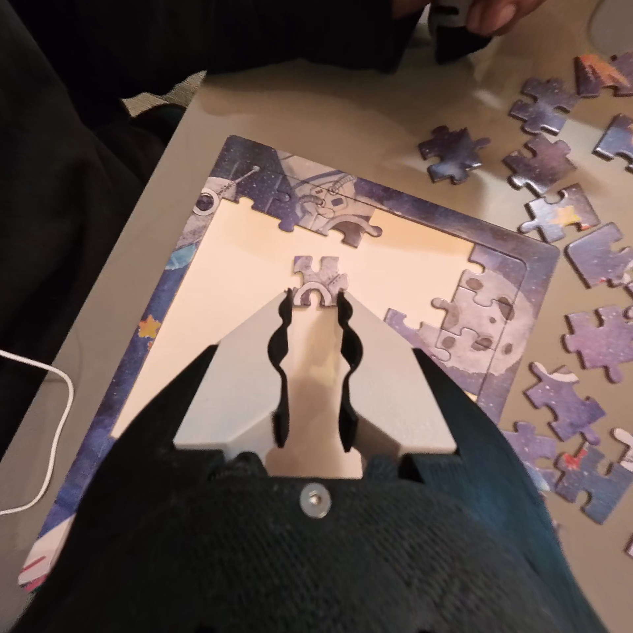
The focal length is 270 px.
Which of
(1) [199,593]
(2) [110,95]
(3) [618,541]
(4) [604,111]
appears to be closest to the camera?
(1) [199,593]

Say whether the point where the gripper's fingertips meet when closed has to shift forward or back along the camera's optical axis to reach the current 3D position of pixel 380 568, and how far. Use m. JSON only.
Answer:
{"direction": "back", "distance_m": 0.111}

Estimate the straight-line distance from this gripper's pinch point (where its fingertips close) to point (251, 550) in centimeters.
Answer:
12.2

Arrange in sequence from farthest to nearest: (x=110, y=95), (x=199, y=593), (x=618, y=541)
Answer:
(x=110, y=95)
(x=618, y=541)
(x=199, y=593)

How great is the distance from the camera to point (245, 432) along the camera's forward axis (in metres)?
0.065

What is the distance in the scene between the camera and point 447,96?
0.168m

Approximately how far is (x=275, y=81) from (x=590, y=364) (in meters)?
0.257

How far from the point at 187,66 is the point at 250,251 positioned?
0.139m

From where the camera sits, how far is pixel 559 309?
15.0cm

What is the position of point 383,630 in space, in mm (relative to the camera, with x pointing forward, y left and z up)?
(37, -9, -43)

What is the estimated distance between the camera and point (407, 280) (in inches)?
6.20

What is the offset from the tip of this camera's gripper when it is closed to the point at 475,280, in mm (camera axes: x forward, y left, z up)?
(1, -92, 6)

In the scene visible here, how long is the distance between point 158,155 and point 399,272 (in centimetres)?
27.5

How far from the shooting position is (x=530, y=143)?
0.159 meters

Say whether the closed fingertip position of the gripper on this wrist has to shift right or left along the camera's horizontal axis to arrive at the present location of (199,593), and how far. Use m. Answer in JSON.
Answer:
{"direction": "left", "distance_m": 0.017}

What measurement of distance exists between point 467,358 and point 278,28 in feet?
0.720

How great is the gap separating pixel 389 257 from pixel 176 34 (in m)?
0.194

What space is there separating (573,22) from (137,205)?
300 mm

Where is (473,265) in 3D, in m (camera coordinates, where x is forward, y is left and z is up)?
(0.155, -0.092, 0.030)

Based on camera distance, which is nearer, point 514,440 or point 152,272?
point 514,440

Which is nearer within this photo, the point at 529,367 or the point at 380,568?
the point at 380,568

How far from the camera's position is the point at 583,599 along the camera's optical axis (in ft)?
0.138

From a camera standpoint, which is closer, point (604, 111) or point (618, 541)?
point (618, 541)

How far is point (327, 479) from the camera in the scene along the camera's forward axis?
0.053m

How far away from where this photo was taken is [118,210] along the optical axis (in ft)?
0.630

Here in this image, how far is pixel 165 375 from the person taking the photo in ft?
0.531

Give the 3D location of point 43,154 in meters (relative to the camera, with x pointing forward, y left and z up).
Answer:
(0.157, 0.161, 0.096)
